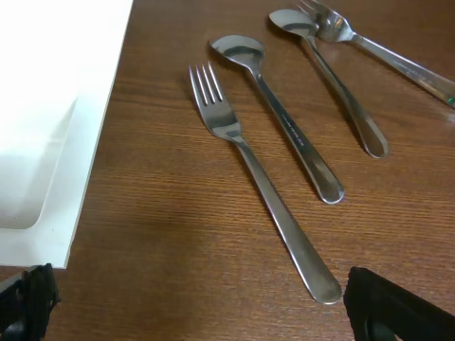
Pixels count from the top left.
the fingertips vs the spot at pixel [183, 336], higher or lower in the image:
higher
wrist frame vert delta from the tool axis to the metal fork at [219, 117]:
up 0.6 cm
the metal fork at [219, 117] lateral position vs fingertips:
right 1.8 cm
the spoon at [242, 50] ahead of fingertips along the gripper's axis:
23.8 cm
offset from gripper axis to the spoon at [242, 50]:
right 4.2 cm and up 5.3 cm
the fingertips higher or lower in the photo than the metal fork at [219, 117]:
lower
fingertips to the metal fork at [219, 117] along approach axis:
17.1 cm
